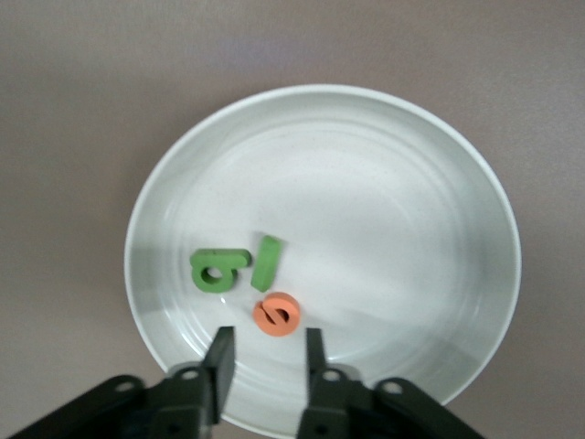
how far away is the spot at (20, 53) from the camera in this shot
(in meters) 0.173
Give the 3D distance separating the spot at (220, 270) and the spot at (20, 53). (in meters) 0.146
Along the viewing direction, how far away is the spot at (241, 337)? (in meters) 0.212
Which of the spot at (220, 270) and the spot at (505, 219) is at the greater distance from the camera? spot at (220, 270)
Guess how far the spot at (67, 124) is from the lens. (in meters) 0.183
